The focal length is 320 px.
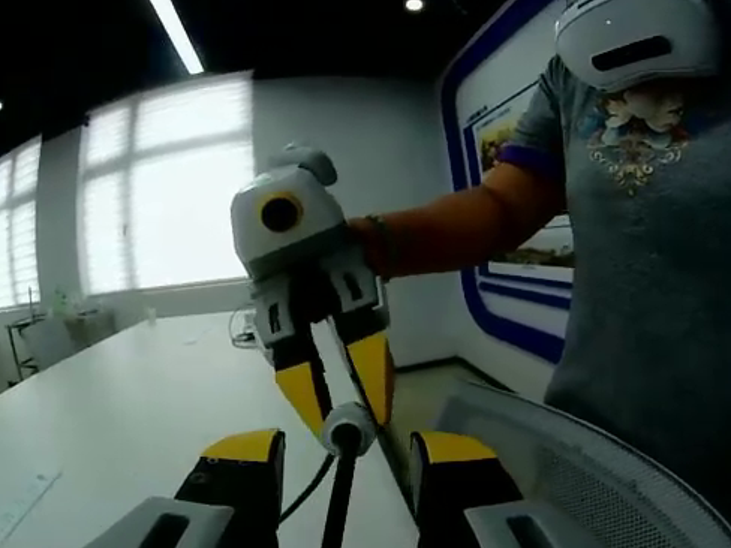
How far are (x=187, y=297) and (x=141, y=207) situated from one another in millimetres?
874

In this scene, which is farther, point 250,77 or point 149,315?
point 250,77

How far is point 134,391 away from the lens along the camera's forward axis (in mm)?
651

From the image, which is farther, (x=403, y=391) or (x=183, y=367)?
(x=403, y=391)

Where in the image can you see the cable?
(325, 544)

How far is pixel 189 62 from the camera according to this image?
1.69 meters

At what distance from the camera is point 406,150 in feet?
7.94

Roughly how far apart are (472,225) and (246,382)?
2.242ft

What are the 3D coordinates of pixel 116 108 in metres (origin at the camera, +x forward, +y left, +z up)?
(1.969, 2.272, 1.599)

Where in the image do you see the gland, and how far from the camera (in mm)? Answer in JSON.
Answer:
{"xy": [348, 431], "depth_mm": 113}

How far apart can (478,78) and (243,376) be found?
90.65 inches

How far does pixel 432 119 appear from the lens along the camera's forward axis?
2443mm

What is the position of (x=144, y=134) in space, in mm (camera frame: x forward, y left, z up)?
(2058, 1871, 1247)

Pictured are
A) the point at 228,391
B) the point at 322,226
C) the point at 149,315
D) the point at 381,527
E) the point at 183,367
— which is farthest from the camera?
the point at 149,315

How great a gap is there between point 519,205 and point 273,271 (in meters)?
0.31

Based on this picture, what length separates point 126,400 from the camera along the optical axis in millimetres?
591

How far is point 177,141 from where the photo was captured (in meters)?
2.12

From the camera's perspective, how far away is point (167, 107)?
2.08m

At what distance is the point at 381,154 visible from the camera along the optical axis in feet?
7.84
